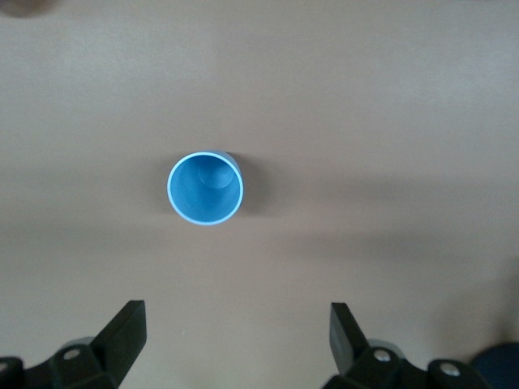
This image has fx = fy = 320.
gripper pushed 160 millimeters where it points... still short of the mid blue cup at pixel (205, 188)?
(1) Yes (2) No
(1)

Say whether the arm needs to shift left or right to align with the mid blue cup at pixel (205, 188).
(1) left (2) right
(1)

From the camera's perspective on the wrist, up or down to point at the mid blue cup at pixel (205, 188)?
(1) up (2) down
(1)

